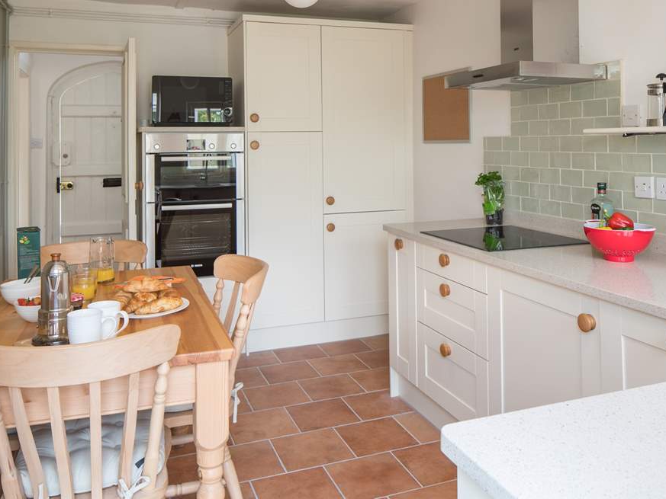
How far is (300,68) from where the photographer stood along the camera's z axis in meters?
4.27

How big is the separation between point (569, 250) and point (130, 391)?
5.87 feet

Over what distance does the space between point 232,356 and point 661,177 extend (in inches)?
68.9

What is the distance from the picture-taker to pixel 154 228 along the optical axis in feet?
13.3

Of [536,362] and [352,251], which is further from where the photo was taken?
[352,251]

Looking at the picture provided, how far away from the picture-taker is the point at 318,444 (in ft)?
9.62

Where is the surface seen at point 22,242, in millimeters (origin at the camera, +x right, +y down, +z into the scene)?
(-1818, -40, 3919)

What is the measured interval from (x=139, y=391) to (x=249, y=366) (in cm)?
241

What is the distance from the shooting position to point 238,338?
2165 mm

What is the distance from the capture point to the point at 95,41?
4.39 metres

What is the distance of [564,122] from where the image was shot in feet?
9.80

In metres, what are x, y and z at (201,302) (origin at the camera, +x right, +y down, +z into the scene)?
(-0.46, 0.19, 2.30)

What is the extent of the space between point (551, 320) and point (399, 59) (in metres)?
2.78

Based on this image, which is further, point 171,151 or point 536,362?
point 171,151

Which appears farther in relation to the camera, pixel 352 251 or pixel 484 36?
pixel 352 251

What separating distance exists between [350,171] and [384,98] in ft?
1.82

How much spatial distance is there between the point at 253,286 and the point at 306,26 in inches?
103

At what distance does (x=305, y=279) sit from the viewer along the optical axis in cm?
443

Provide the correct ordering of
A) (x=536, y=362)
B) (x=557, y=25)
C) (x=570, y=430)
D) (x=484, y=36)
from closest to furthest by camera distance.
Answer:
(x=570, y=430) < (x=536, y=362) < (x=557, y=25) < (x=484, y=36)

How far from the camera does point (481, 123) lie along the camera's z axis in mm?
3667

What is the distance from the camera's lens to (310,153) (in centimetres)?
435

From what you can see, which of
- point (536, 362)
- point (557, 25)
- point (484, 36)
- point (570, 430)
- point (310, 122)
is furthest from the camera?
point (310, 122)

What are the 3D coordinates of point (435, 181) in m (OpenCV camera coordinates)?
(0.67, -0.44, 4.27)
